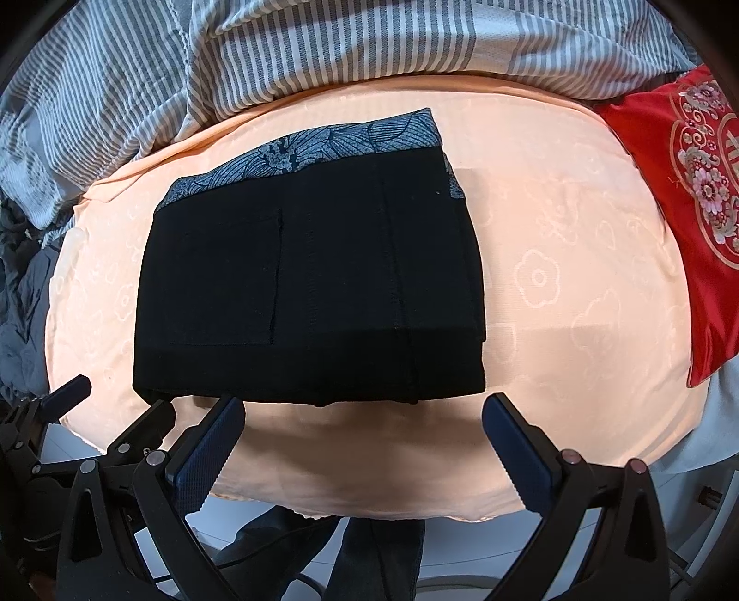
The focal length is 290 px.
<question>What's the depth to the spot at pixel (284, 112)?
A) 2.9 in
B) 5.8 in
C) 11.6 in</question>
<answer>C</answer>
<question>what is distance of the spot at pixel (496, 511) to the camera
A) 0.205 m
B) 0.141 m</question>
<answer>A</answer>
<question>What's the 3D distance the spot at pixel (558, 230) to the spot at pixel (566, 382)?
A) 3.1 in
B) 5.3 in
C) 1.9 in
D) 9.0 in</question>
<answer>B</answer>
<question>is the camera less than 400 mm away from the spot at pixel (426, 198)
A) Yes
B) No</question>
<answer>A</answer>
